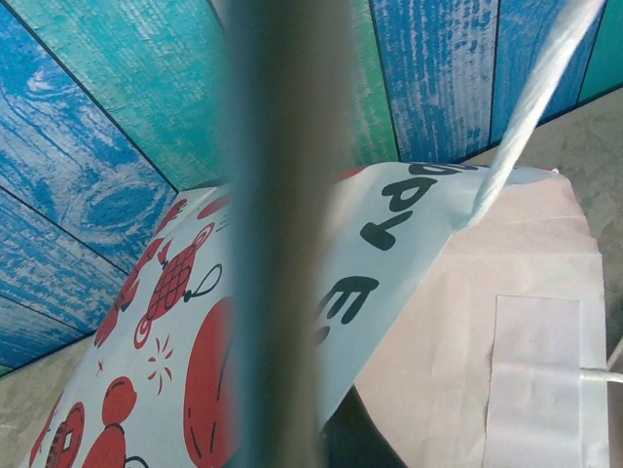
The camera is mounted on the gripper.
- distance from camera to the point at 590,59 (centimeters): 34.2
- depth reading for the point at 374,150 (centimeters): 34.7
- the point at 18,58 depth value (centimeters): 21.3
